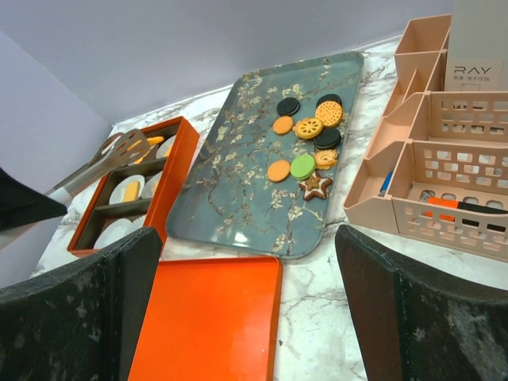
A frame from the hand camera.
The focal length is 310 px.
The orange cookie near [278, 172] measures 39 mm across.
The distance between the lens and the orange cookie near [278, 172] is 532 mm.
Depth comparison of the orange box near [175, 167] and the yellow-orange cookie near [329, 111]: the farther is the orange box.
